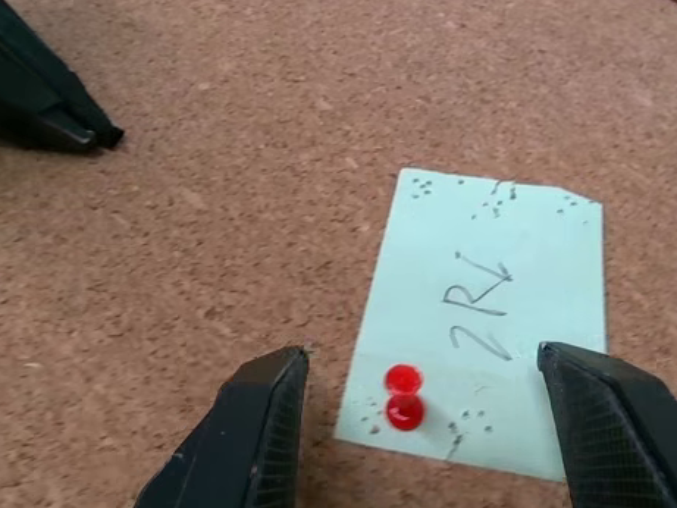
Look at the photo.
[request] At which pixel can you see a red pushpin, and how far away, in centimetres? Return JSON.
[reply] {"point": [404, 413], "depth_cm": 11.0}
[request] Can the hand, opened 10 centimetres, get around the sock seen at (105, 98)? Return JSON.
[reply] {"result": null}
